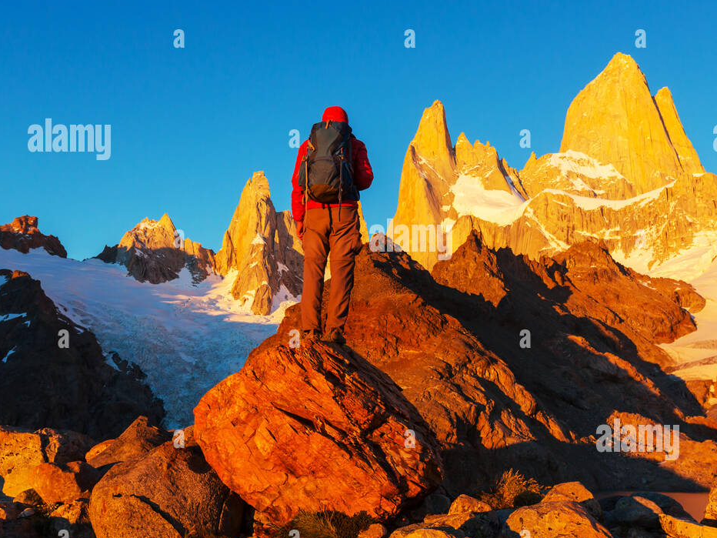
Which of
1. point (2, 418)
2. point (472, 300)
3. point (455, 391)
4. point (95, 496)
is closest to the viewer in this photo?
point (95, 496)

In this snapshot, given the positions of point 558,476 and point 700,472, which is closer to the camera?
point 558,476

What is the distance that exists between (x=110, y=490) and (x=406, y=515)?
523cm

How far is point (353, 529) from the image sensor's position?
10.3 meters

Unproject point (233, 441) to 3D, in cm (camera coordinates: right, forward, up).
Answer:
(-218, 1187, -304)

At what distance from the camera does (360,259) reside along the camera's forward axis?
167 feet

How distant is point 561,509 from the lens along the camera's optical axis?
9896mm

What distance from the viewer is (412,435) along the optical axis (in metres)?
11.6

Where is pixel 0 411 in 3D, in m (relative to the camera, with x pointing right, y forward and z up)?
(-37.51, 72.95, -15.00)

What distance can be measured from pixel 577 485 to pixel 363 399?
5623 millimetres

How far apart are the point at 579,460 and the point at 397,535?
3572 centimetres

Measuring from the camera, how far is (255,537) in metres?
11.2

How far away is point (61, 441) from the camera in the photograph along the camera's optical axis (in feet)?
54.1

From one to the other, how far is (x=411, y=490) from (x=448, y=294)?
46.3 metres

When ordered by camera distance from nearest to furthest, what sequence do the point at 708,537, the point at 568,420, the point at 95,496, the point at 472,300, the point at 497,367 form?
the point at 708,537
the point at 95,496
the point at 497,367
the point at 568,420
the point at 472,300

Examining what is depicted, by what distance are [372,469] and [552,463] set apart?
1072 inches

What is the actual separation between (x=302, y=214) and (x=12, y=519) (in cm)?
745

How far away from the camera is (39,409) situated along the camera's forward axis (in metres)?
75.3

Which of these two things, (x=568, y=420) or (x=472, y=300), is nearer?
(x=568, y=420)

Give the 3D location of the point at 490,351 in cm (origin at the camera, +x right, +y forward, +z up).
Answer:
(879, 4354, -548)

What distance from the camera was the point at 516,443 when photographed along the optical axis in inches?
1377

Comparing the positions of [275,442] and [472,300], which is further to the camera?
[472,300]

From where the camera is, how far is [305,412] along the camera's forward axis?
11.4m
